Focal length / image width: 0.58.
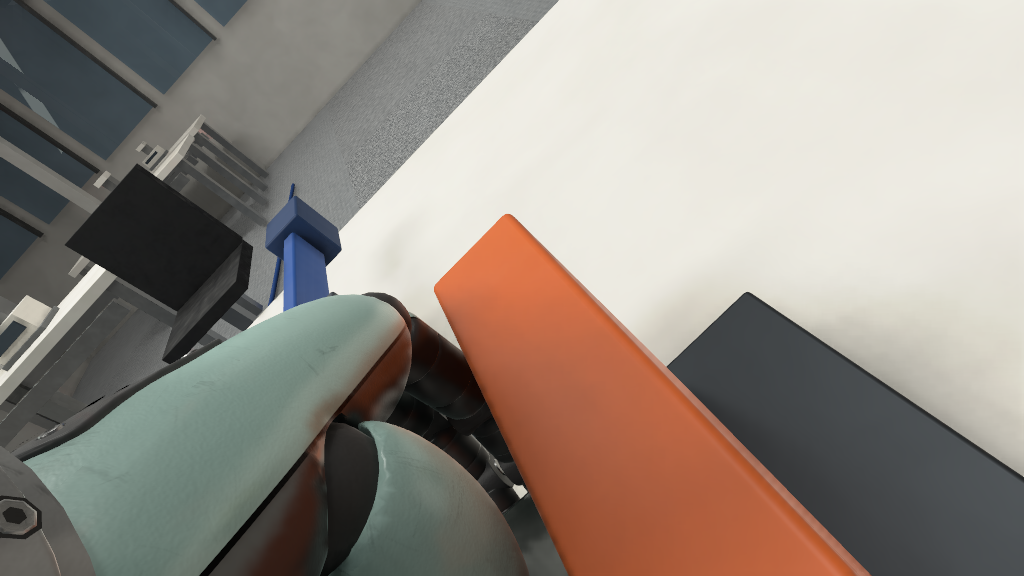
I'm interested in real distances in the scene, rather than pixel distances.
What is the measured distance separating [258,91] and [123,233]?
4.193 metres

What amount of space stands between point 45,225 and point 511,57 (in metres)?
6.911

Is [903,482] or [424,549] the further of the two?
[903,482]

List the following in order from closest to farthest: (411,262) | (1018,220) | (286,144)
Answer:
(1018,220) → (411,262) → (286,144)

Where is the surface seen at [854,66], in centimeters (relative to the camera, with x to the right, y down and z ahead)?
(16.9, -10.9, 30.0)

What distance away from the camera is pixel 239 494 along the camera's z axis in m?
0.066

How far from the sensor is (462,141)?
0.605 metres

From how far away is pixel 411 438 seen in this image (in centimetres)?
9.3

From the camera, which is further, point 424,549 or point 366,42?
point 366,42

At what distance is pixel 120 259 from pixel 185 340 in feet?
1.559

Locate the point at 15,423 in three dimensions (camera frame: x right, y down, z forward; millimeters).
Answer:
(-2188, 597, 2684)

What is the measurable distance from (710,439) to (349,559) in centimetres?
5.1

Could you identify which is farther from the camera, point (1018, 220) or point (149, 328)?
point (149, 328)

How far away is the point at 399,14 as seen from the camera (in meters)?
6.066

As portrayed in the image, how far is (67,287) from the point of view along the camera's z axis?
6.186 meters

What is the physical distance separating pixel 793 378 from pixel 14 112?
7081mm

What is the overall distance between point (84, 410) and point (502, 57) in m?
3.435

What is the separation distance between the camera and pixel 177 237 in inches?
92.50

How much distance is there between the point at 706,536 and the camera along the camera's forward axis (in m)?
0.076

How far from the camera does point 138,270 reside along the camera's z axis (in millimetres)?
2357

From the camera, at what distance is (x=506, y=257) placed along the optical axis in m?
0.149

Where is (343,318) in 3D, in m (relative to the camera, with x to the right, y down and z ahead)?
(-0.031, 0.006, 0.112)

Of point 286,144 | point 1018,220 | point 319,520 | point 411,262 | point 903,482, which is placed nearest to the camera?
point 319,520
